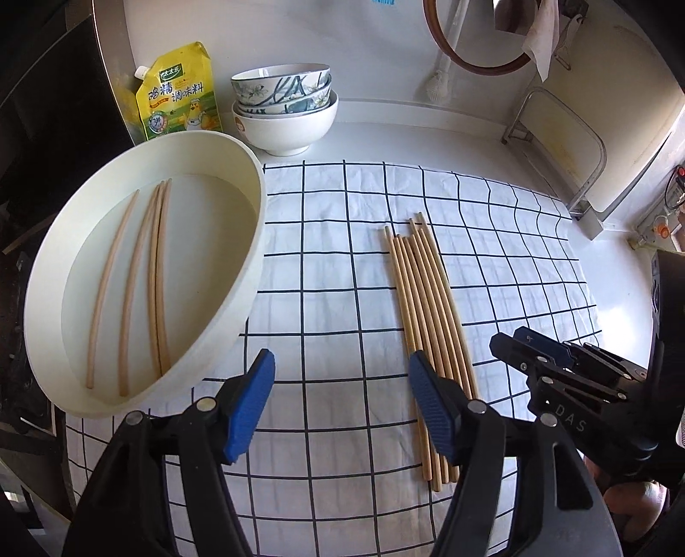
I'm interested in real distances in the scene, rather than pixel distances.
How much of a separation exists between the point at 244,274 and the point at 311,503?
0.576ft

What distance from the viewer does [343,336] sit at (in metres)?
0.213

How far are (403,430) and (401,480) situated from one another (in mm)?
44

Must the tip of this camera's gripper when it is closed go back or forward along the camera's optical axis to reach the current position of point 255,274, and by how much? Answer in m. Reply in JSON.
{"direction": "forward", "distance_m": 0.039}

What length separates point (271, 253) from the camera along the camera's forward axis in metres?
0.245

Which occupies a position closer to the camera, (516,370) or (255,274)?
(255,274)

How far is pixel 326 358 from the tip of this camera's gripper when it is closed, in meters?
0.078

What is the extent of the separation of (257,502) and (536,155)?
2.270 ft

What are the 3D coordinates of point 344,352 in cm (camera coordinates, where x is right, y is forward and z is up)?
(0.2, 20.7, -5.3)

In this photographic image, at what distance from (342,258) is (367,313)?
0.197 ft

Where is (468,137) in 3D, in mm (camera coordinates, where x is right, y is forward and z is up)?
(242, 403, 288)

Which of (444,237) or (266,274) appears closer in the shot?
(266,274)

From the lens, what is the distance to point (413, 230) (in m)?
0.268

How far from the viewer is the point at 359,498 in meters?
0.153

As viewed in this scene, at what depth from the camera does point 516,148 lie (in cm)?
39.2

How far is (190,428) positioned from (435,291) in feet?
0.731

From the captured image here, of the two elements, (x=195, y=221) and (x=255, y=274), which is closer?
(x=255, y=274)

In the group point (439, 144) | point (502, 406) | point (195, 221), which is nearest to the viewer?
point (502, 406)

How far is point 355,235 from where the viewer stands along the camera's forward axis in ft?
0.861

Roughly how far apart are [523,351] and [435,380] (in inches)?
3.82

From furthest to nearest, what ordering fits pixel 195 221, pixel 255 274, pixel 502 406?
pixel 195 221
pixel 502 406
pixel 255 274

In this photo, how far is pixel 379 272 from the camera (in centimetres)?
24.4

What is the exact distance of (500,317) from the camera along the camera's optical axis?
0.768 ft

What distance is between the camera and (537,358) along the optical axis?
12.1 centimetres

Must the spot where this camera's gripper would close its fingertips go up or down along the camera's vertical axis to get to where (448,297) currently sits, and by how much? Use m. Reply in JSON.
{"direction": "up", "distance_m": 0.025}

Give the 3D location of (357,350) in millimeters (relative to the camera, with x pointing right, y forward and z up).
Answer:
(12, 209, -51)

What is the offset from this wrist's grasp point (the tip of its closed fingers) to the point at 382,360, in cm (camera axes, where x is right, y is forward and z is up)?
(3.3, 7.5, -2.5)
